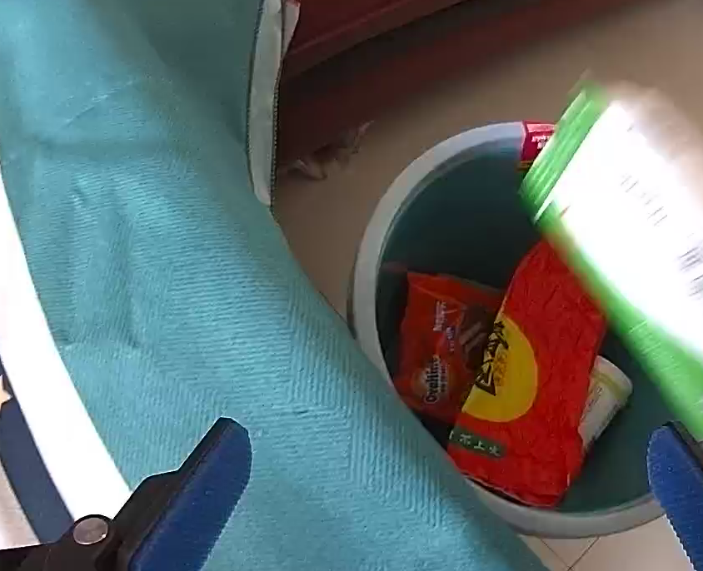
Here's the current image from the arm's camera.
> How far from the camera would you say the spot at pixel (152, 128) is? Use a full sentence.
The depth of the spot at pixel (152, 128) is 20.9cm.
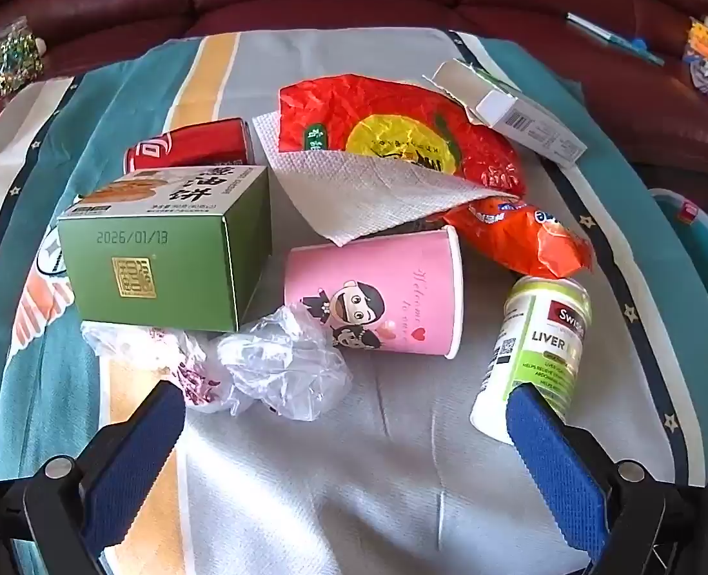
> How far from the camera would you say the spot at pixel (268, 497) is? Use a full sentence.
The depth of the spot at pixel (268, 497) is 18.3cm.
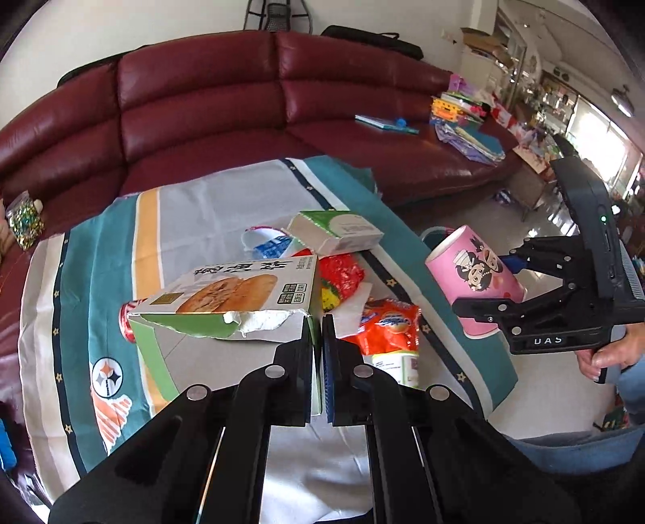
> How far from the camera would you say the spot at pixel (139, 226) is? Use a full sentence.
The depth of the spot at pixel (139, 226) is 40.2cm.
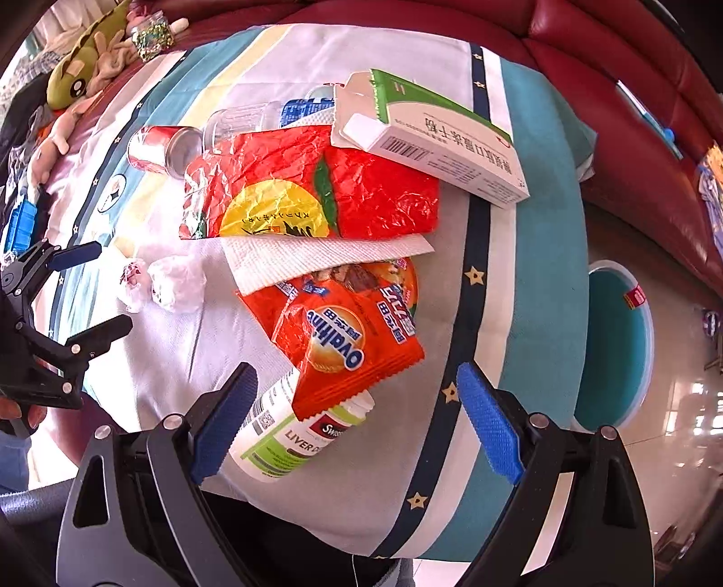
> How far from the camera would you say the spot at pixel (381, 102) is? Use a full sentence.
The depth of the spot at pixel (381, 102) is 14.0cm.
